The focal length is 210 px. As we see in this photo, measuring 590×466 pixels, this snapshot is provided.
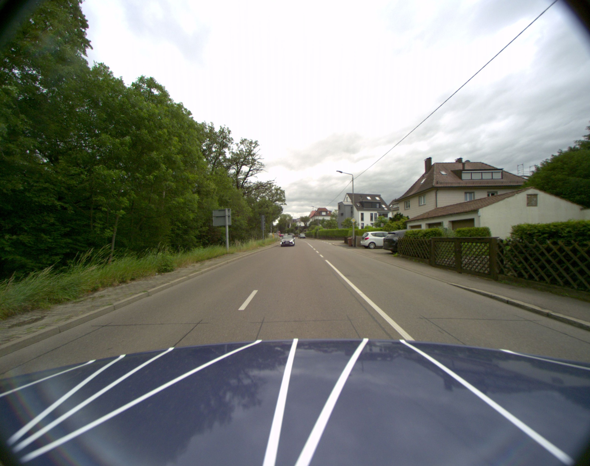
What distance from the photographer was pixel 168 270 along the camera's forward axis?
853 cm

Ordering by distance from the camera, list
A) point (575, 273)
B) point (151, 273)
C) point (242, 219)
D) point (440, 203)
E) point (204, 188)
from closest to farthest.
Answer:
1. point (575, 273)
2. point (151, 273)
3. point (204, 188)
4. point (440, 203)
5. point (242, 219)

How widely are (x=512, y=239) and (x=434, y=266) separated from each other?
350 centimetres

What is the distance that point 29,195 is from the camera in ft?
22.5

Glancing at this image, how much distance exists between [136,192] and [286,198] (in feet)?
215

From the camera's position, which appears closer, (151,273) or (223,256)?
(151,273)

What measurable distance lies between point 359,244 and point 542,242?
640 inches

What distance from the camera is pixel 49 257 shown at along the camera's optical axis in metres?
8.00

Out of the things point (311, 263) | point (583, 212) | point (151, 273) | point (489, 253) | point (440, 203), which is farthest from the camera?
point (440, 203)

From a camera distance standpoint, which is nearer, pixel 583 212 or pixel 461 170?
pixel 583 212

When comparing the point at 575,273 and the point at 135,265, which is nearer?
the point at 575,273

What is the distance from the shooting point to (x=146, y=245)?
1370 cm

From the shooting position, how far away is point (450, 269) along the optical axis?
27.3ft

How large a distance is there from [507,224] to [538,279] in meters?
10.0

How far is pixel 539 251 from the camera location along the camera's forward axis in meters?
5.20

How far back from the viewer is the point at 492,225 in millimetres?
12741

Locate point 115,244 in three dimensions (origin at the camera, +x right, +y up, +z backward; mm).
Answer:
(-10140, -506, -11628)

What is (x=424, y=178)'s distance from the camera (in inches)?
1110

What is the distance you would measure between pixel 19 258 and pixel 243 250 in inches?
517

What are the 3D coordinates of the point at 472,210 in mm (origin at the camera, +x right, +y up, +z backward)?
(11277, 1575, -13270)

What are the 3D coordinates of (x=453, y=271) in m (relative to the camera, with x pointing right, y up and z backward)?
(6.22, -1.42, -8.22)

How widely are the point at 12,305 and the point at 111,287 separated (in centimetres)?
216

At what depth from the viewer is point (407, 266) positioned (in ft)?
31.8
